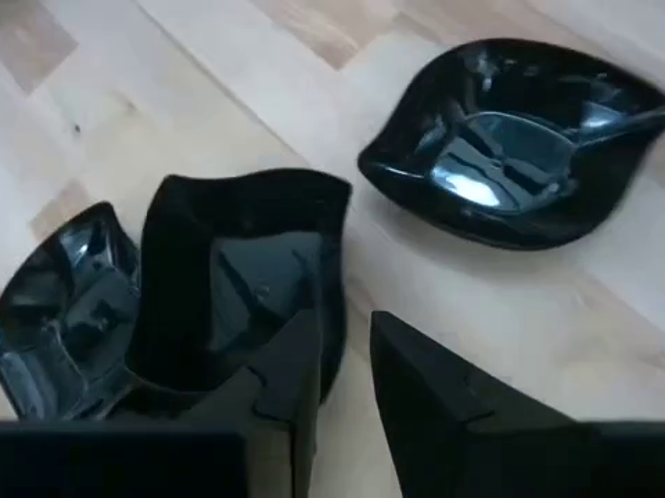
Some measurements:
1. the spot at x=599, y=404 further from lens than the spot at x=527, y=36
Yes or no?
No
2. Depth to the spot at x=256, y=158, please. Answer in cm.
22.2
3. Estimate how far from the lens the spot at x=507, y=347 is. Answer in cm.
17.8
4. Which one is more in the foreground, the spot at x=348, y=21 or the spot at x=510, y=311?
spot at x=510, y=311
5. How far does the spot at x=507, y=56 lie from the point of view of this shot (cm)?
17.5
6. Find the real distance, not the image one, between the spot at x=348, y=21 and the spot at x=507, y=347. Answer in cm.
17.3
7. How far is it from the spot at x=599, y=404 over to the spot at x=256, y=158 (cm)?
17.6
